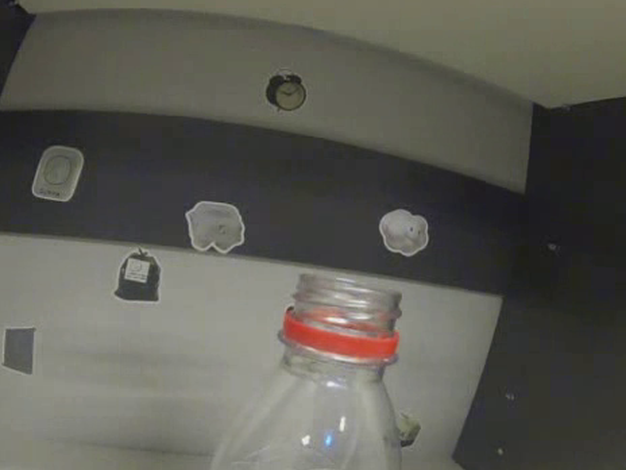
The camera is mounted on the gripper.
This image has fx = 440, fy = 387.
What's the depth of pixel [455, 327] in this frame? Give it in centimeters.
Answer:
38.4 centimeters.
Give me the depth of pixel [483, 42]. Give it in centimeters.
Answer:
29.8 centimeters.
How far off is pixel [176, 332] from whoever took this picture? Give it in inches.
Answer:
Depth: 12.4 inches.
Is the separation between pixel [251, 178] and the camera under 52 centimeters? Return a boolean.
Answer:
true
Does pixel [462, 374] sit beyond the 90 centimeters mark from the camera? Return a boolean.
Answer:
false
